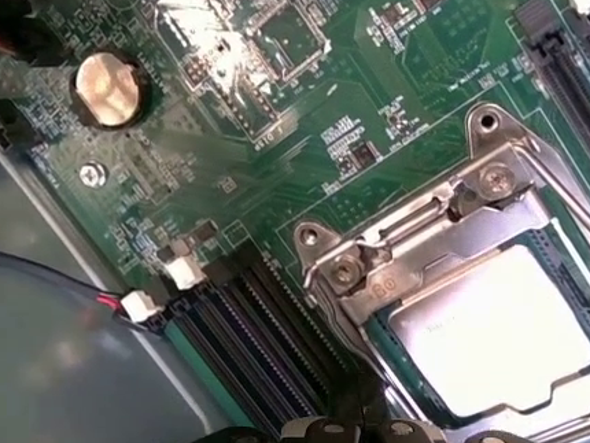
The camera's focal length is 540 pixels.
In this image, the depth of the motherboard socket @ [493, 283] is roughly 137 millimetres.
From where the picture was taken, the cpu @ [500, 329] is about 139 millimetres away.
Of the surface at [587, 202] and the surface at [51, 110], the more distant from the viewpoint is the surface at [51, 110].
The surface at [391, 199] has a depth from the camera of 146 millimetres.
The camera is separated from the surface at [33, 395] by 136 millimetres.
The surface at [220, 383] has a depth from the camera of 177 millimetres.
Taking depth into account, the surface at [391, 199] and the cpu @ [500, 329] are 45 millimetres apart.
